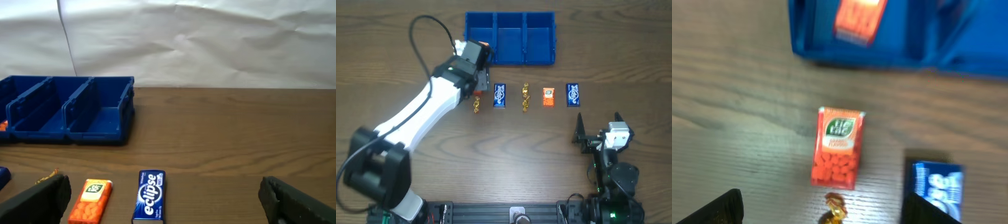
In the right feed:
Q1. whats the distance gripper tips -> the orange mint box at column 837, row 148
[A] 2 inches
[B] 3 inches
A1. [B]

